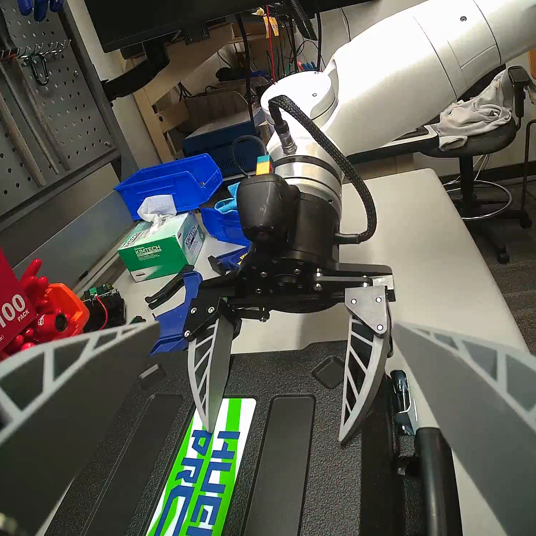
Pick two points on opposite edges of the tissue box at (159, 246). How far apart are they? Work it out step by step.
True size ≈ 16.3 cm
Endpoints: (118, 255), (204, 237)
Size in the image = √((204 - 118)² + (255 - 237)²) = 88 px
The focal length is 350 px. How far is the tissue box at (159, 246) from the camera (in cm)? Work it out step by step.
Depth = focal length × true size / size in the image = 350 × 16.3 / 88 = 64.8 cm
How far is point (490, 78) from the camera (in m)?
1.611
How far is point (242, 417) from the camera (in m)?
0.214
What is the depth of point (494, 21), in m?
0.244
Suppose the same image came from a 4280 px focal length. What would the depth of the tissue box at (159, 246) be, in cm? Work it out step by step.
Depth = focal length × true size / size in the image = 4280 × 16.3 / 88 = 792.8 cm
